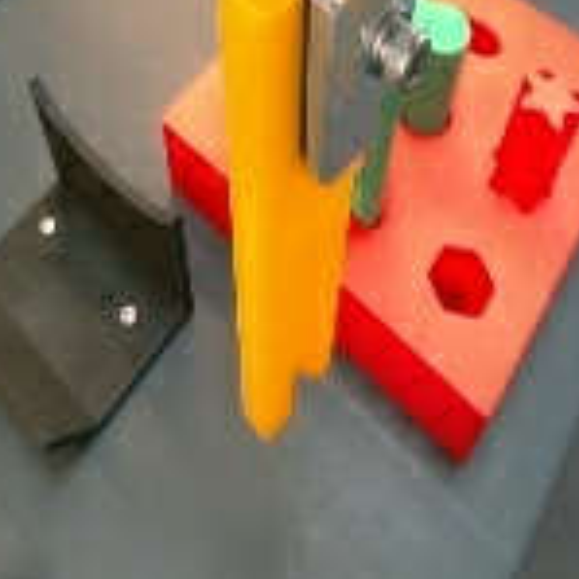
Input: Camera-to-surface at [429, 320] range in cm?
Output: approximately 32.1 centimetres
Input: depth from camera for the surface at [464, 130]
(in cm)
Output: approximately 37.5 centimetres
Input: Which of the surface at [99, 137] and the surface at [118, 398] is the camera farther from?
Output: the surface at [99, 137]
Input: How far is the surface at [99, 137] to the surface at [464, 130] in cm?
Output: approximately 25.0 centimetres
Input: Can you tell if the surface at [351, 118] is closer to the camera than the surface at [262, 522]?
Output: yes
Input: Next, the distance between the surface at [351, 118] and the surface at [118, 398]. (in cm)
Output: approximately 24.6 centimetres
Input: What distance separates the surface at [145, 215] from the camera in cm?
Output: approximately 32.8 centimetres
